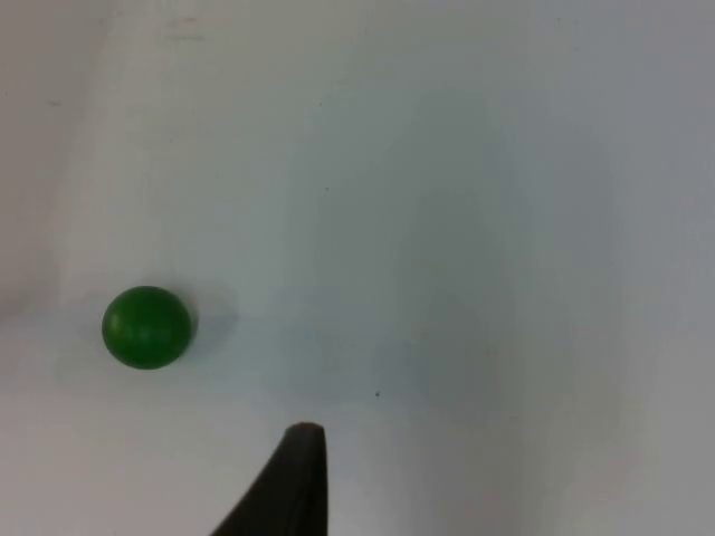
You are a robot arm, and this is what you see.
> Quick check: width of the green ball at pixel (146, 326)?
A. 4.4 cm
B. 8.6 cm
A.
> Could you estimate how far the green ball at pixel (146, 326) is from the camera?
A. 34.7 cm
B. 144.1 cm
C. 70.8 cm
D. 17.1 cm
A.
